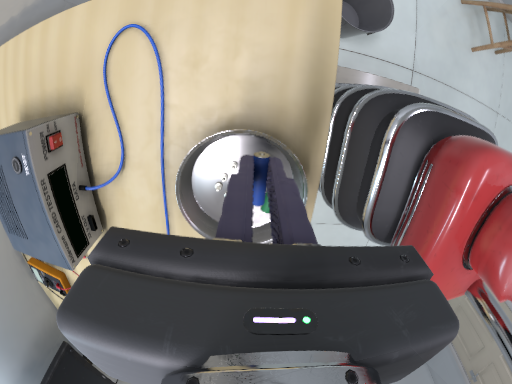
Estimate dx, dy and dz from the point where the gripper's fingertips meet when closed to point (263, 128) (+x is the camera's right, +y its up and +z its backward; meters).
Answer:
(0.005, 0.052, -0.052)

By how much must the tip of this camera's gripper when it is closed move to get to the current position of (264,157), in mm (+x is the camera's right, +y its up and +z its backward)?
(3, 7, 17)

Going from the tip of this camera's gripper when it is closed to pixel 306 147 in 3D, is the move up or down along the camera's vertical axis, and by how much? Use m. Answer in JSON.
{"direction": "up", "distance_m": 0.033}

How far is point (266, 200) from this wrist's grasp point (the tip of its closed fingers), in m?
0.073

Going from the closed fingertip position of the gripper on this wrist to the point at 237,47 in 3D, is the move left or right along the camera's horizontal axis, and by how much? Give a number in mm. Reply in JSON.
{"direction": "left", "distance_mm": 24}

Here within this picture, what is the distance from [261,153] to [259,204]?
4.8cm

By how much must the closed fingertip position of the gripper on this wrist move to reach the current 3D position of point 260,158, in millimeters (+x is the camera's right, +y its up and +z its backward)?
(0, 7, 17)

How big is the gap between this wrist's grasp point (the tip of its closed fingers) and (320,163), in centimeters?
10.6

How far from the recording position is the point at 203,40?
21.1 centimetres

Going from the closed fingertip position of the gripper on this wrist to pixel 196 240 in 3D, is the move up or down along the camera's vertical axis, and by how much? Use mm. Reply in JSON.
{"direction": "down", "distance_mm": 39}

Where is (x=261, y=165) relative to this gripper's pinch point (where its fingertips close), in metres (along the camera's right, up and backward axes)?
(0.001, 0.001, 0.014)

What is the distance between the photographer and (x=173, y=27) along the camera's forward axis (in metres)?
0.201

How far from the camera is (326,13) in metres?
0.195

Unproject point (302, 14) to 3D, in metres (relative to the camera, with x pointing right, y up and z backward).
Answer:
(0.052, 0.197, -0.197)

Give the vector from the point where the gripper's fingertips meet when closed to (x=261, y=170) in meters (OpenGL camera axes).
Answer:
(0.001, -0.003, 0.012)

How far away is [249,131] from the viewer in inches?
8.68

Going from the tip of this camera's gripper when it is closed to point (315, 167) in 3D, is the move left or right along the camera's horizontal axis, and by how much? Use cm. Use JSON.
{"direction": "right", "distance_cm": 7.2}

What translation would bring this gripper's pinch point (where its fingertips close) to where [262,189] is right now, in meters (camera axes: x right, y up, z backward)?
(0.002, -0.019, 0.003)
